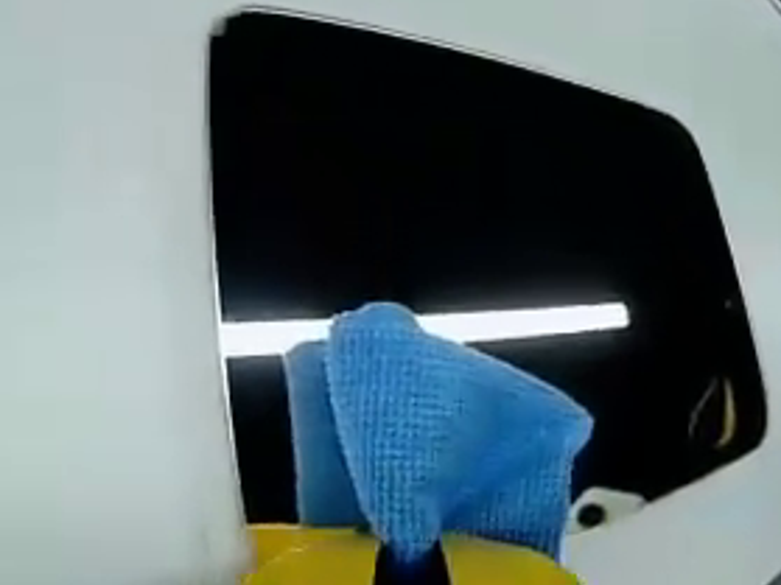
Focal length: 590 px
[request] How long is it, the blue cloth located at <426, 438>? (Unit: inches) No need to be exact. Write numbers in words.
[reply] three inches
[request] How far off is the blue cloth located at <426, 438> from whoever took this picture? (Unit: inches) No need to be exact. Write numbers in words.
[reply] five inches
